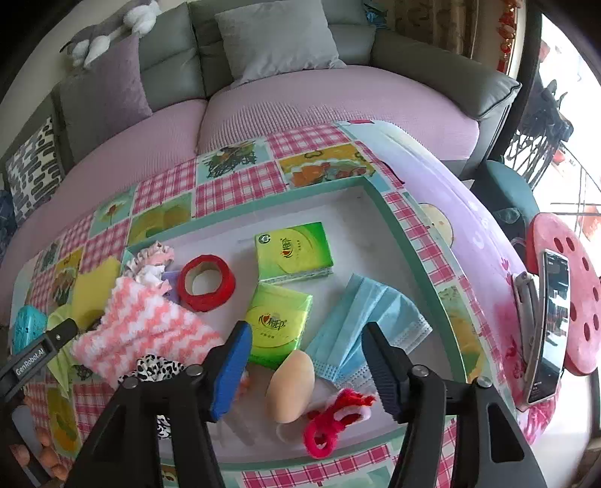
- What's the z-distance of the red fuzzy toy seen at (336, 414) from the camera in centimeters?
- About 12.4cm
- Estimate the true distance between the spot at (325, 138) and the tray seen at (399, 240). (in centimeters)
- About 22.6cm
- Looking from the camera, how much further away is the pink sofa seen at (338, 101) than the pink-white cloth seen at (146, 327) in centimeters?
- About 27.5cm
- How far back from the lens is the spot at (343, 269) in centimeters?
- About 20.8cm
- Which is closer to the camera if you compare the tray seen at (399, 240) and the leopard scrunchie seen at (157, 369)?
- The leopard scrunchie
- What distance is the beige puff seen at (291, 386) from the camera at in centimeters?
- About 12.1cm
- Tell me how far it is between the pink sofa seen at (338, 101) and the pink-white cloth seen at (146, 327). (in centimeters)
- About 53.8cm
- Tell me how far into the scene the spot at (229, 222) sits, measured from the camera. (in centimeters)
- About 23.3cm
